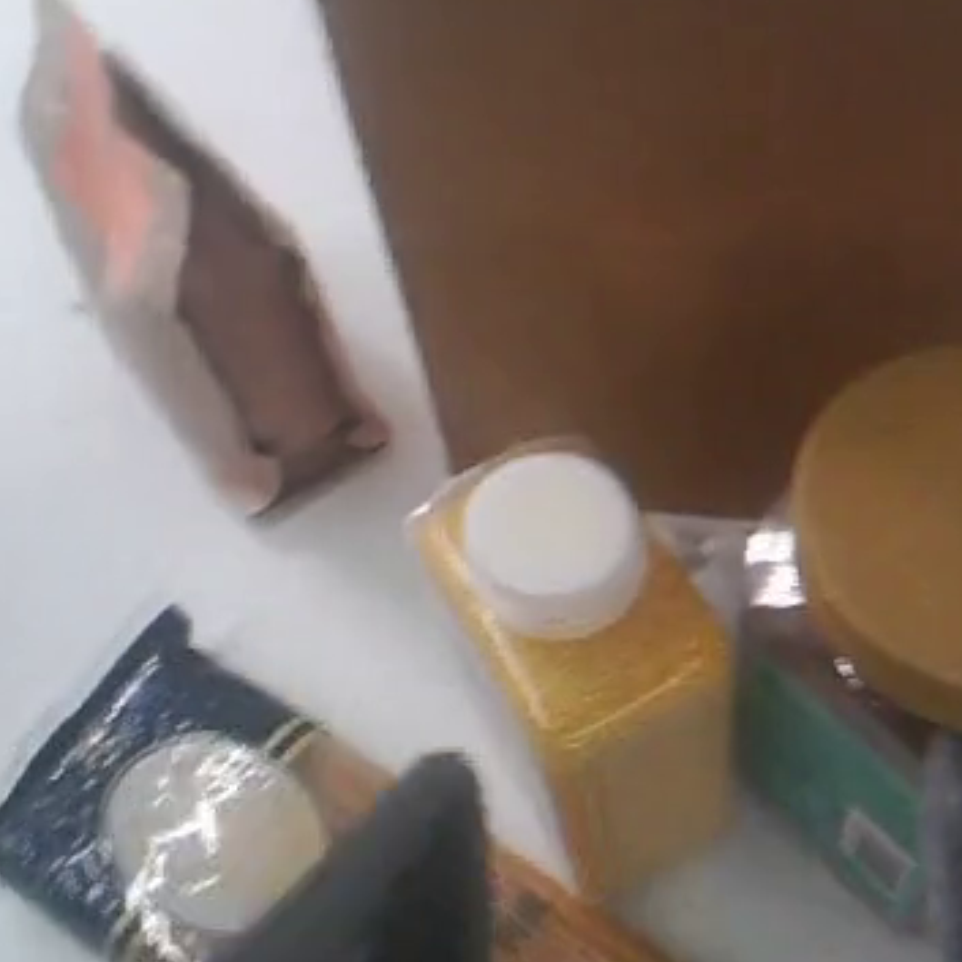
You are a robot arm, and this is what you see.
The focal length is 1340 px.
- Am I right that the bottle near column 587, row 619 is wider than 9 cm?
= no
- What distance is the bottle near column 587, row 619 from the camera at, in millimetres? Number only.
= 301
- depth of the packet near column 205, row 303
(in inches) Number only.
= 15.7
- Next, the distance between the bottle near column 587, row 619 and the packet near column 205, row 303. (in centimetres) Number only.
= 17.5
